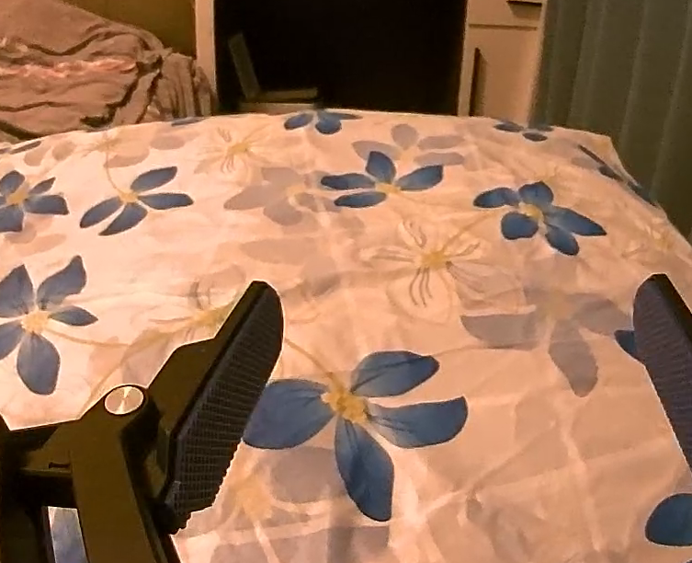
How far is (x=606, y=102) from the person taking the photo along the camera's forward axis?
1028mm

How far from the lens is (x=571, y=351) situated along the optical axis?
291mm

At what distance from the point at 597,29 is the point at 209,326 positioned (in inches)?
41.85

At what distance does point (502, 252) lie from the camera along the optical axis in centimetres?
35.9

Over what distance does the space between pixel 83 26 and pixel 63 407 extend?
1490 mm

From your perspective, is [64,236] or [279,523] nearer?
[279,523]

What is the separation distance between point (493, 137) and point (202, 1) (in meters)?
1.060

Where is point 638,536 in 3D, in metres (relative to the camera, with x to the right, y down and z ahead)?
(0.118, 0.121, 0.207)

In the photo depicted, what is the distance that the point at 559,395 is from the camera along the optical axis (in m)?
0.269

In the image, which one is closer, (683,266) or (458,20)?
(683,266)

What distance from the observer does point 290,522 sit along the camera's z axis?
21.8cm

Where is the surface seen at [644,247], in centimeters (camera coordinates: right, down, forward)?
(22.6, -1.8, 38.7)

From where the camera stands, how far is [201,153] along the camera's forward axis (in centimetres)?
50.3

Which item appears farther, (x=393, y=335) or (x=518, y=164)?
(x=518, y=164)

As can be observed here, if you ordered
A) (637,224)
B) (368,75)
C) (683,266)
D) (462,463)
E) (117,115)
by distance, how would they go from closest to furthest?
1. (462,463)
2. (683,266)
3. (637,224)
4. (117,115)
5. (368,75)

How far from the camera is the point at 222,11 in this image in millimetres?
1381

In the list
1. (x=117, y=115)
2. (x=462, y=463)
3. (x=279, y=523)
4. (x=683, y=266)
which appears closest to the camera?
(x=279, y=523)

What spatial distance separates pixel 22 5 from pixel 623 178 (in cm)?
160.8

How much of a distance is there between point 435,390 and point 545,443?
0.197ft

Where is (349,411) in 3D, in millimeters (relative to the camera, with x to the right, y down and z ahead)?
(0, 62, 265)

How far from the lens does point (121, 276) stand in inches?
13.71

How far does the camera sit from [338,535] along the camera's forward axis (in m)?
0.214

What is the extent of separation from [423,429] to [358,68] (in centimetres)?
157.1
